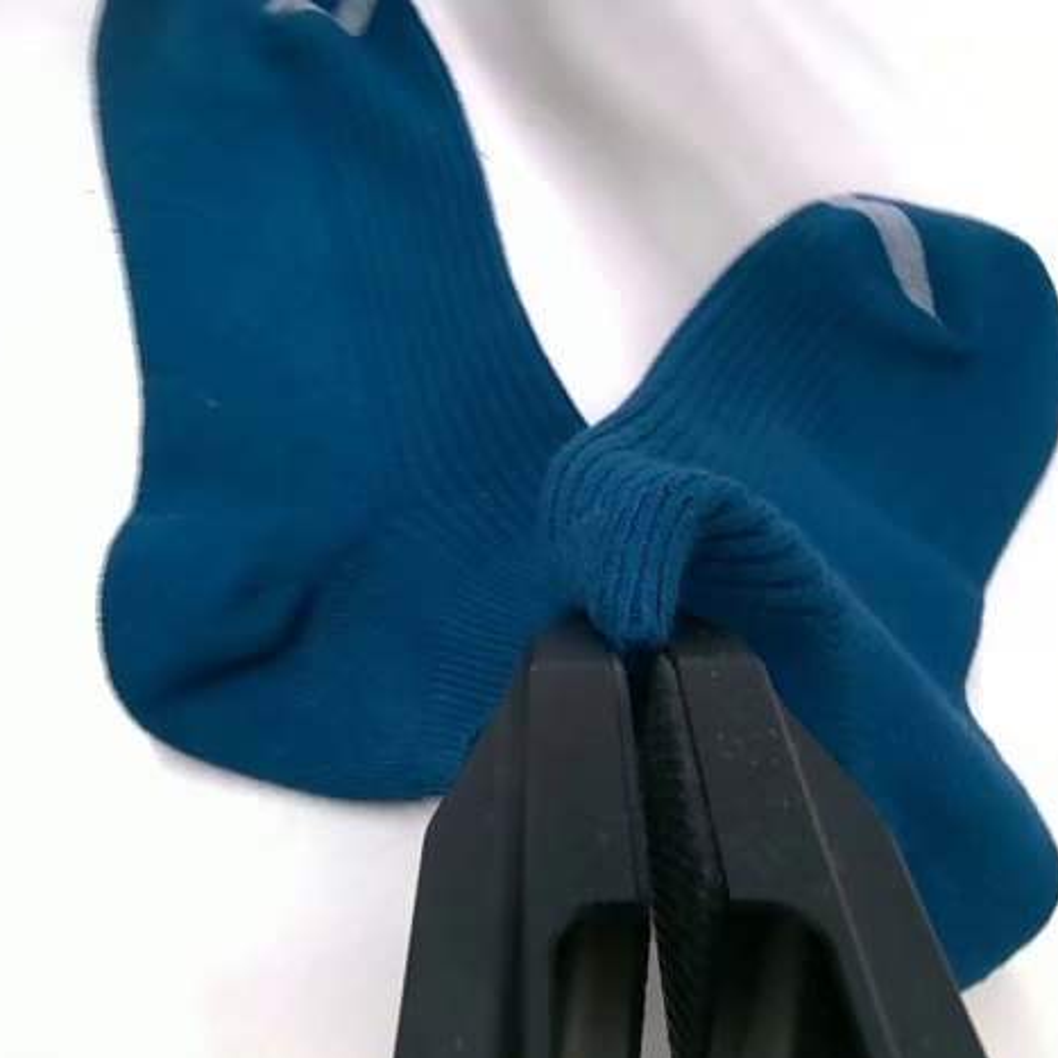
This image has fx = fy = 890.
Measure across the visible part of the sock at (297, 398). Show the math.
Real size ≈ 7.8 cm
Endpoints: (142, 399), (564, 397)
Apparent size = √((564 - 142)² + (399 - 397)²) = 422 px
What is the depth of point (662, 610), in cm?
8.3
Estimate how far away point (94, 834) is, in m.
0.134
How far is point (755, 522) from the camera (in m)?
0.098
